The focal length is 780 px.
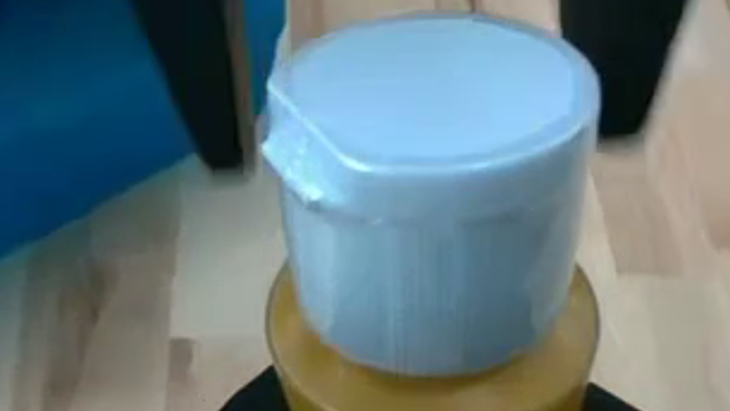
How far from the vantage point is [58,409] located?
10.45 inches

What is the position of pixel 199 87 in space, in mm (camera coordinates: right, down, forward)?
(-16, -11, 73)

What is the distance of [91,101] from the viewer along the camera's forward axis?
264mm

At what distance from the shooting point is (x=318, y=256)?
0.205 feet

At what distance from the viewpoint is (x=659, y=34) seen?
74 mm

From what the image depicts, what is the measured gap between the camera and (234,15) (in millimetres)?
79

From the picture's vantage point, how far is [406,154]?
56 millimetres

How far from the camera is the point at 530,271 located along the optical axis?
6.1 cm

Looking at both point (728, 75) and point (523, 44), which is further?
point (728, 75)

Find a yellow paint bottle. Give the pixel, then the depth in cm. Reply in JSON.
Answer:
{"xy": [432, 393], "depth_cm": 6.6}

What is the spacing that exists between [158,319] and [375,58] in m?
0.241

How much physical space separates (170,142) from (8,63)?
104 mm

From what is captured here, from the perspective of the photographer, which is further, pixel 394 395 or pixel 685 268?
pixel 685 268

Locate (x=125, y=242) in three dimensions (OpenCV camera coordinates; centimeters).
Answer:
(-9.6, 1.5, 30.5)

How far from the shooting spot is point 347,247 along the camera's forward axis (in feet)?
0.197

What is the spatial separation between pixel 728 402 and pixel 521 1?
0.216 meters

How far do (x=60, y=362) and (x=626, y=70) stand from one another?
252 mm
